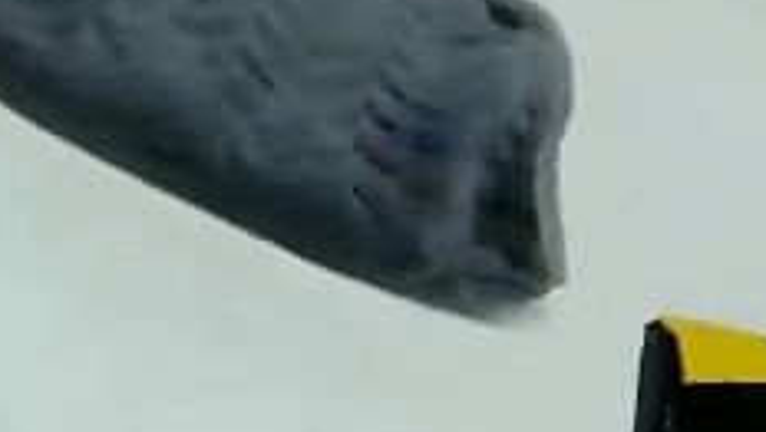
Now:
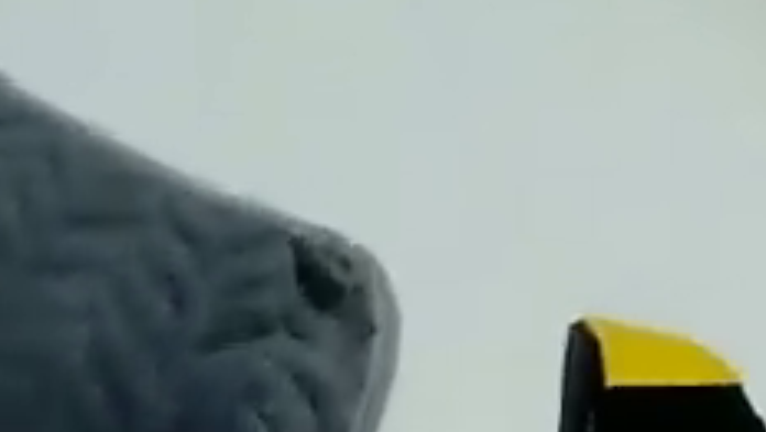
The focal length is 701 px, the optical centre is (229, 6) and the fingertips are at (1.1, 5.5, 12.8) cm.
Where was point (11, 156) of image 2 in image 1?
out of view
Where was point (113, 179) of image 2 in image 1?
out of view
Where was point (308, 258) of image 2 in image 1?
[494, 2]
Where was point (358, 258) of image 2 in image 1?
[527, 2]
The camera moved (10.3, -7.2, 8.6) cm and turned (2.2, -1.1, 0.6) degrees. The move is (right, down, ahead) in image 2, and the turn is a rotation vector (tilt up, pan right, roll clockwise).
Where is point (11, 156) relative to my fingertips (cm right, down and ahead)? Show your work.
Same point in image 1: out of view, so can't triangulate
Depth ≈ 22.6 cm
Right of the camera ≈ -7.4 cm
Down from the camera ≈ 5.1 cm
Offset = (right, down, depth) − fingertips = (-7.4, 5.1, 22.6) − (1.1, 5.5, 12.8) = (-8.5, -0.4, 9.8) cm
Between the fingers? no
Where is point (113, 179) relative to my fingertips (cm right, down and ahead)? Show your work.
Same point in image 1: out of view, so can't triangulate
Depth ≈ 22.9 cm
Right of the camera ≈ -3.9 cm
Down from the camera ≈ 5.9 cm
Offset = (right, down, depth) − fingertips = (-3.9, 5.9, 22.9) − (1.1, 5.5, 12.8) = (-5.0, 0.4, 10.1) cm
Between the fingers? no
